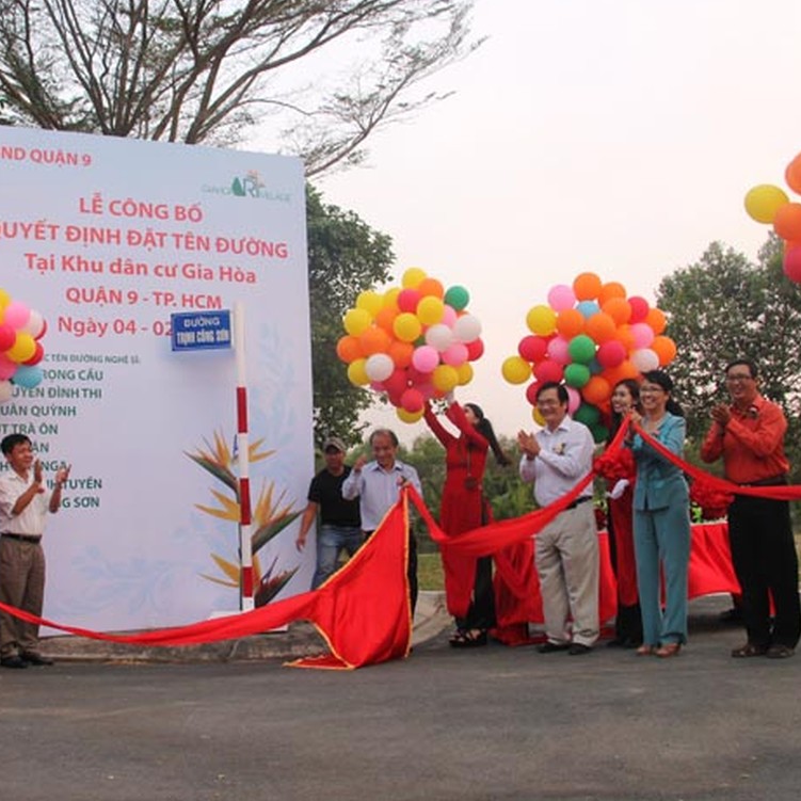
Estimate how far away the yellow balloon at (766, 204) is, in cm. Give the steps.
Endpoints: (743, 202), (789, 202)
True size ≈ 25.2 cm
Size in pixels = 789 - 743 = 46 px
Focal length ≈ 1320 px
Depth = focal length · true size / size in pixels = 1320 · 25.2 / 46 = 723.1 cm
